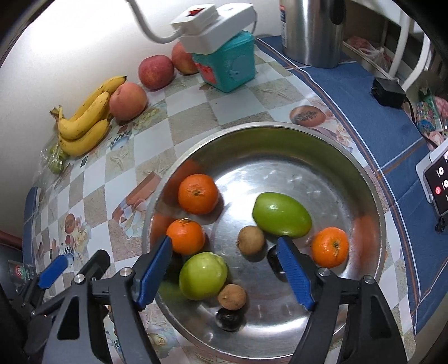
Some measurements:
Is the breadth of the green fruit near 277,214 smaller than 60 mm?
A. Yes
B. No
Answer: A.
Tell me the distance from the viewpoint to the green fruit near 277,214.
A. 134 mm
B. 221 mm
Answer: A.
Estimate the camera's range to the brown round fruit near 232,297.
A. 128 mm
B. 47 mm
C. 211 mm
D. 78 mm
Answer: A.
